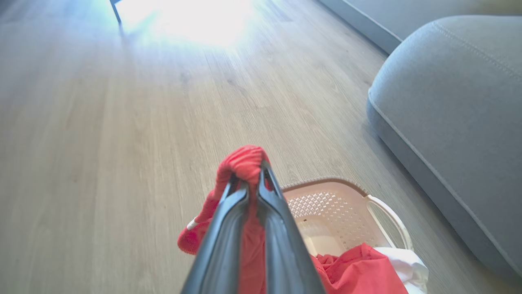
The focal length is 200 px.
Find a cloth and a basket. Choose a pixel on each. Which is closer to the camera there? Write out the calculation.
Cloth: at (408, 266), depth ~ 27.2 cm
Basket: at (330, 206), depth ~ 41.8 cm
Depths: 27.2 < 41.8
Closer to the camera: cloth
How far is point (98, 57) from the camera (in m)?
0.787
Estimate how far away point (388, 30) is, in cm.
87.4
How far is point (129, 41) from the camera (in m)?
0.869
